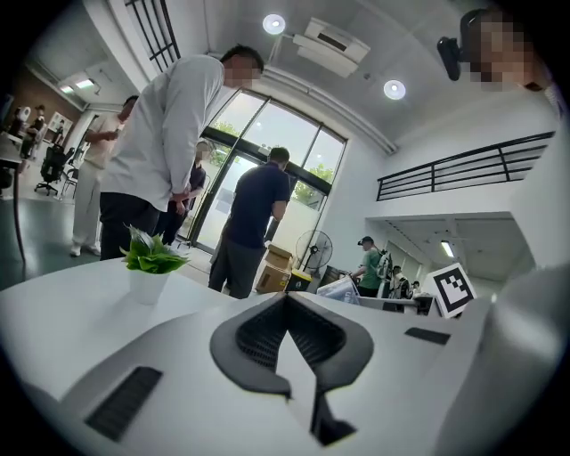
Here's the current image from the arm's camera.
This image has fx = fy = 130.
* **lens-to-surface at (247, 267) distance:** 99 centimeters
* **the surface at (307, 177) distance from lens:** 314 centimeters
* **straight-line distance the surface at (384, 143) to the surface at (313, 232):** 354 centimeters
* **the surface at (240, 159) observed depth:** 284 centimeters
* **depth of the surface at (313, 232):** 321 centimeters
* **Euclidean the surface at (307, 177)–the surface at (399, 155):** 301 centimeters
* **sensor-to-surface at (384, 143) distance:** 313 centimeters
* **lens-to-surface at (399, 155) distance:** 301 centimeters
